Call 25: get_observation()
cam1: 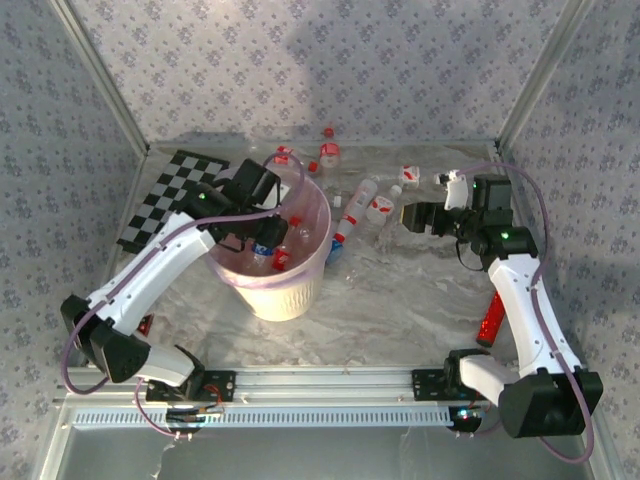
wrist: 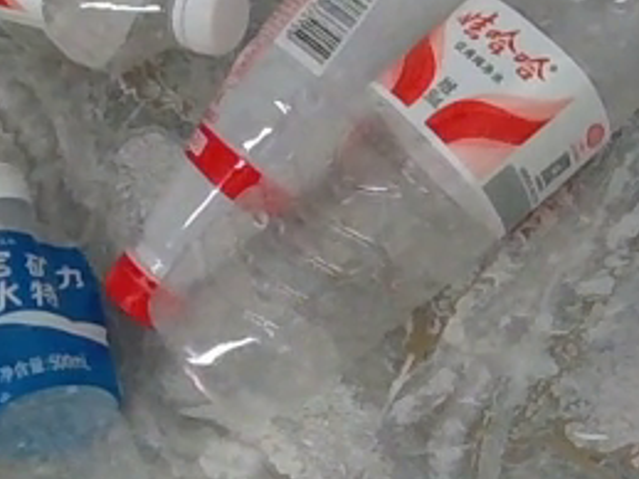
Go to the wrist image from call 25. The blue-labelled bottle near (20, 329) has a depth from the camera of 331 millimeters.
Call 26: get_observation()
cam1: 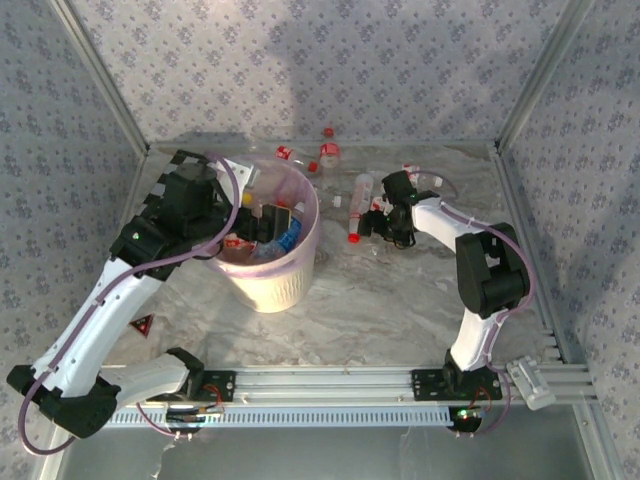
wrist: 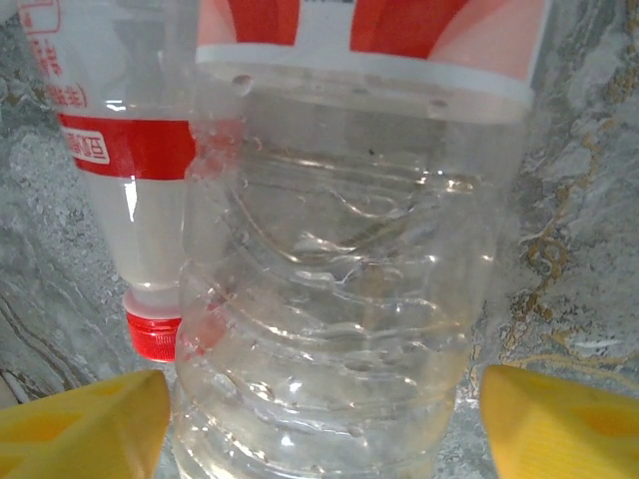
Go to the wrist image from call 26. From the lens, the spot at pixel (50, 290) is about 172 millimeters away.
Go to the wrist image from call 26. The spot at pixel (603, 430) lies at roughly 70 millimeters from the camera.
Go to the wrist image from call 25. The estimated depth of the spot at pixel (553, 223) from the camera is 348 millimeters.
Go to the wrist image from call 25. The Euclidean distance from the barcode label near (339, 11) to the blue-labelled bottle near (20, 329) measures 158 millimeters.
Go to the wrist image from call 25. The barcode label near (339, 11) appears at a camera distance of 340 millimeters.
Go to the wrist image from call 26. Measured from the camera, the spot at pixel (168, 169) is 92 millimeters away.
